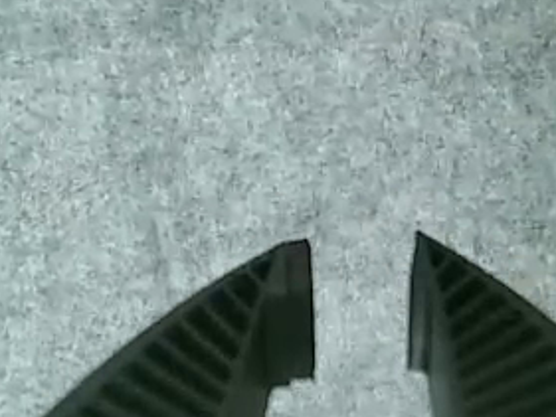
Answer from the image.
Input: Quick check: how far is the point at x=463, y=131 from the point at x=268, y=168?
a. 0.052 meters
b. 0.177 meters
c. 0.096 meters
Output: a
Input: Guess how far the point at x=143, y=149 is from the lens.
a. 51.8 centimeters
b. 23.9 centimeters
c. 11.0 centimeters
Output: b
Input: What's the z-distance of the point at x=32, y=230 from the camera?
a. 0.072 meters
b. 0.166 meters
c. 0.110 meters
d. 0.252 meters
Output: d
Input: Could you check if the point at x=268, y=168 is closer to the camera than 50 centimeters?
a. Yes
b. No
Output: a
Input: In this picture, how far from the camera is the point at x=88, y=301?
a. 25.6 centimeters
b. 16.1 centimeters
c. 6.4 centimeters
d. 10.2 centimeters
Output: a
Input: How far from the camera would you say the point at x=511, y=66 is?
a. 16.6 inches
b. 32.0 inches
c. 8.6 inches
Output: c
